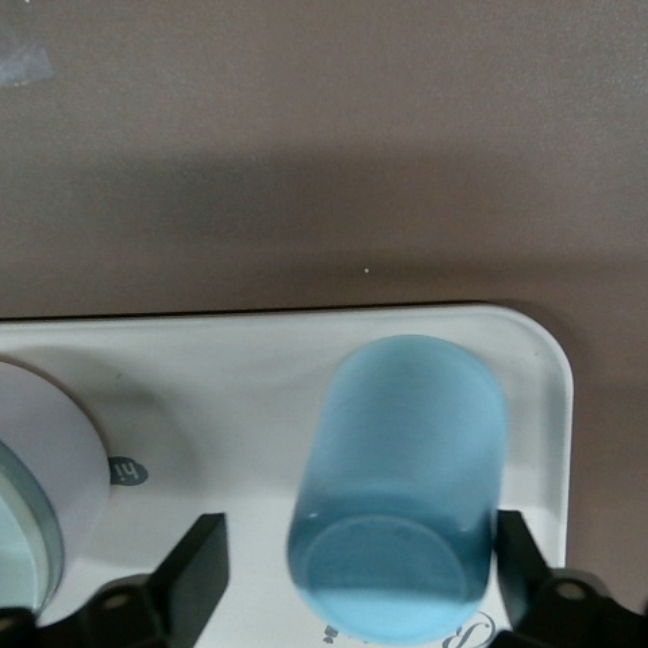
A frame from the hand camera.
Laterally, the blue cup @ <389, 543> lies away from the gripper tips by 0.9cm to the right.
